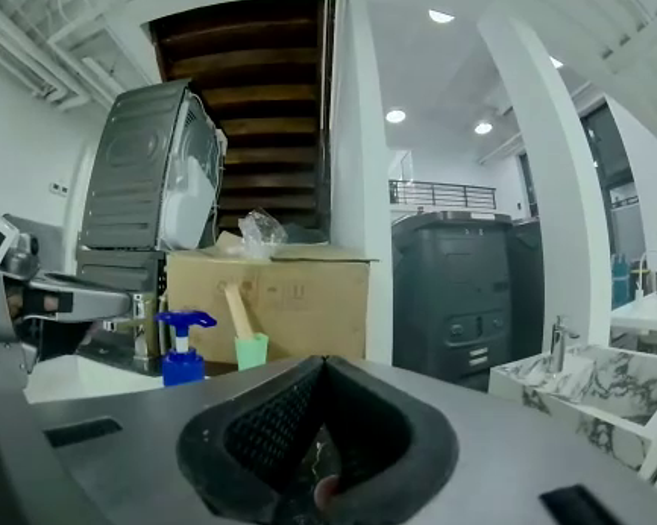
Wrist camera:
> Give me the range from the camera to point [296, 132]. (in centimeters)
About 178.8cm.
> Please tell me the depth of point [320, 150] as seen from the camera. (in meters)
About 1.993m.
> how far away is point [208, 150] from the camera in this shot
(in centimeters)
About 114.6cm.
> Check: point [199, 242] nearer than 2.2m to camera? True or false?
True.
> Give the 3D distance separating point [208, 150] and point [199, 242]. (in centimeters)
About 55.2cm.
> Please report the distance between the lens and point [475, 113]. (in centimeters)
About 275.8cm.
